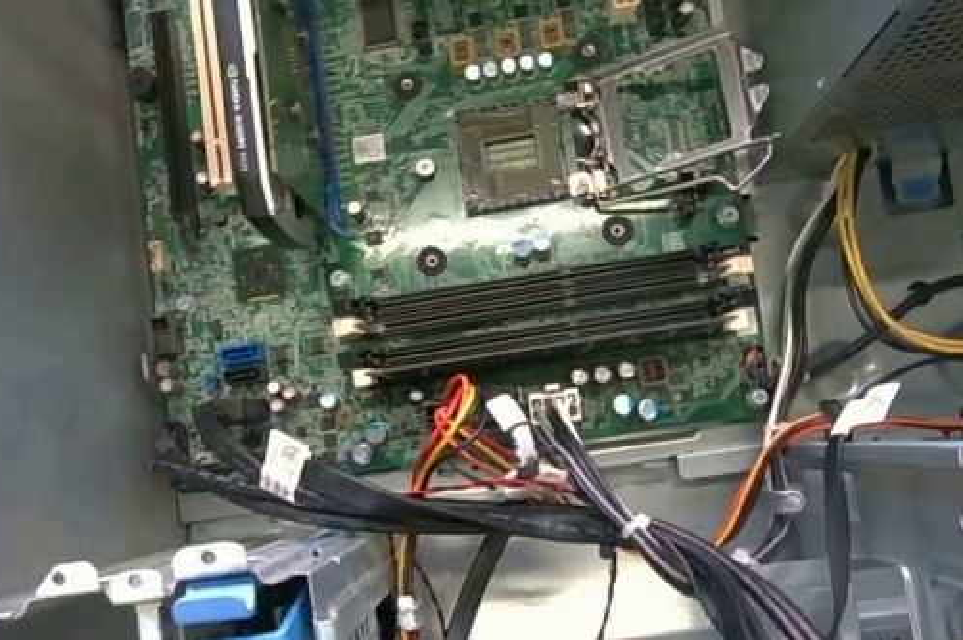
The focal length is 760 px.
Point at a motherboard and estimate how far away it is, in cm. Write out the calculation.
Location: (482, 190)
Endpoints: (145, 211), (736, 172)
Apparent size = sqrt((736 - 145)^2 + (211 - 172)^2) = 592 px
True size ≈ 24.0 cm
Depth = focal length * true size / apparent size = 760 * 24.0 / 592 = 30.8 cm
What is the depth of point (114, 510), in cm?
26.8
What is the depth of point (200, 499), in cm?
32.5
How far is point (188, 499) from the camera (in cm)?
32.4
